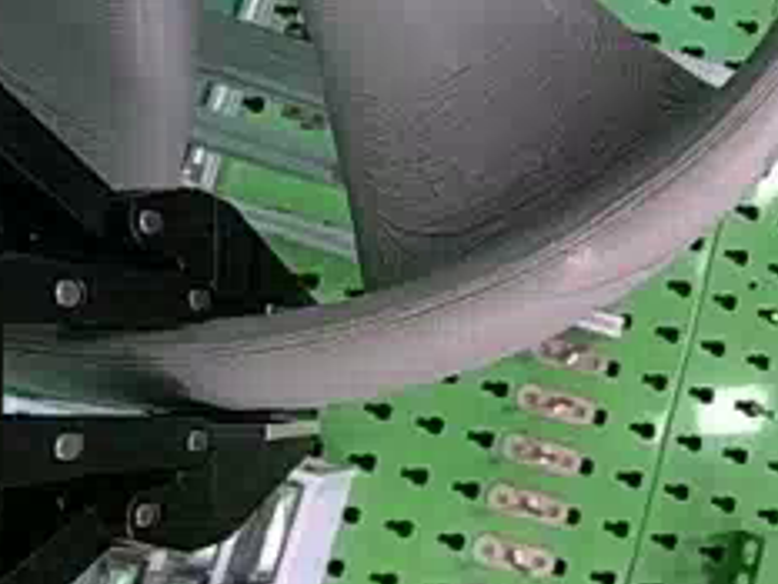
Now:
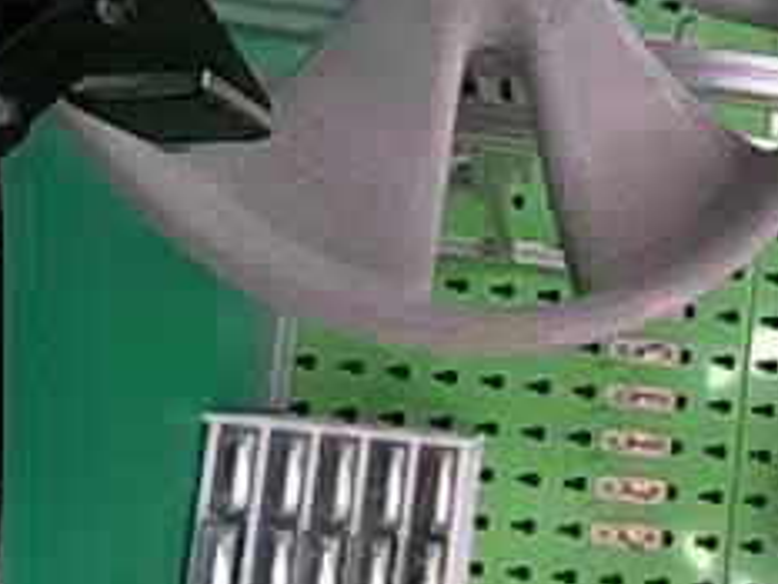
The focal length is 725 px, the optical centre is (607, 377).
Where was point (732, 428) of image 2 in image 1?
[639, 505]
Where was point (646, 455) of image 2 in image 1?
[537, 520]
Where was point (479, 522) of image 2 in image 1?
[332, 567]
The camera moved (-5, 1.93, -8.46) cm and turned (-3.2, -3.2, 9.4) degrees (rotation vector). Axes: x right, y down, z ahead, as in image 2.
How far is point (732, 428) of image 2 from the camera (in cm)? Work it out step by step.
In image 1: (639, 505)
Lens distortion: small
Corrected for the turn = (639, 505) rotated by (3.2, 3.2, -9.4) degrees = (696, 454)
Shift in x = 696 - 732 = -36 px
Pixels from centre = 696 - 607 = 89 px
Depth = (focal length × move right - pixels from centre × move ahead) / shift = (725 × (-5) - 89 × (-8.46)) / (-36) = (-3625 - (-752.94)) / (-36) = -2872.06 / (-36) = 79.8 cm
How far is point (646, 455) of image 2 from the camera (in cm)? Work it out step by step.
In image 1: (537, 520)
Lens distortion: small
Corrected for the turn = (537, 520) rotated by (3.2, 3.2, -9.4) degrees = (599, 484)
Shift in x = 599 - 646 = -47 px
Pixels from centre = 599 - 607 = -8 px
Depth = (focal length × move right - pixels from centre × move ahead) / shift = (725 × (-5) - (-8) × (-8.46)) / (-47) = (-3625 - 67.68) / (-47) = -3692.68 / (-47) = 78.6 cm
